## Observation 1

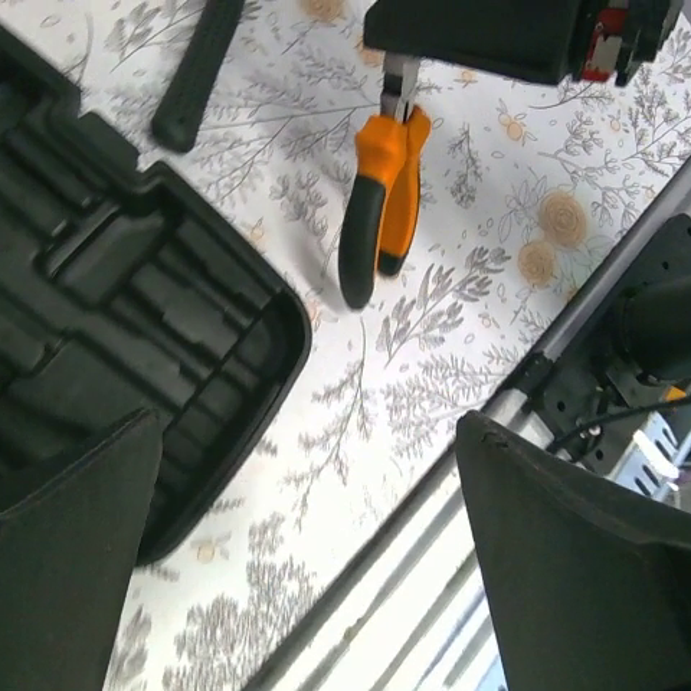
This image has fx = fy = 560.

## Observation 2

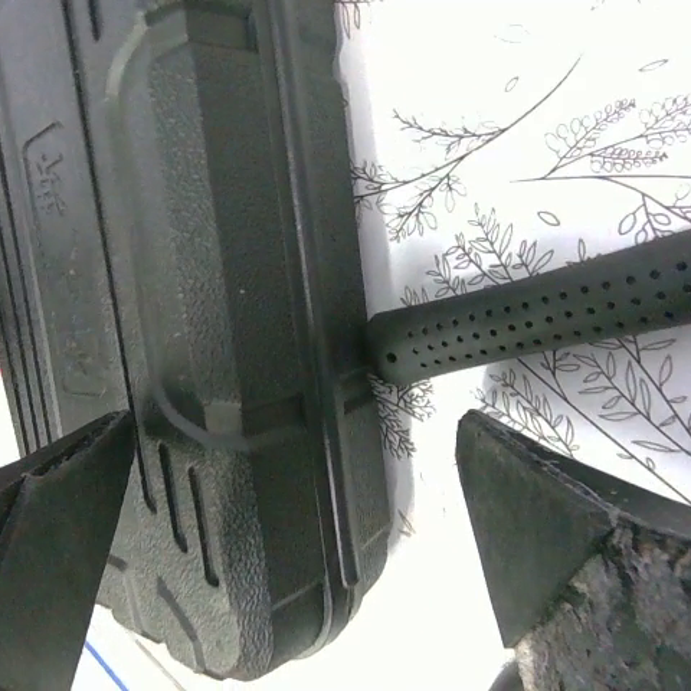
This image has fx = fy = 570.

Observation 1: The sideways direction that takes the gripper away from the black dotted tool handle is right.
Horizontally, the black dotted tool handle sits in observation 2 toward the right.
